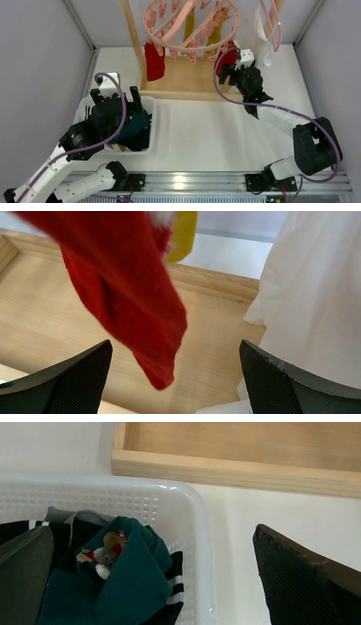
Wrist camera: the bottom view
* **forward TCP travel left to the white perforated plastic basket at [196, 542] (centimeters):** 10.7
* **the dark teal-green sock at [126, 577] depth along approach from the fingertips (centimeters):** 6.7
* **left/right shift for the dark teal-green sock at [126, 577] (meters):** left 0.023
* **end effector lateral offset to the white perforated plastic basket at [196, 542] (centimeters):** right 4.8
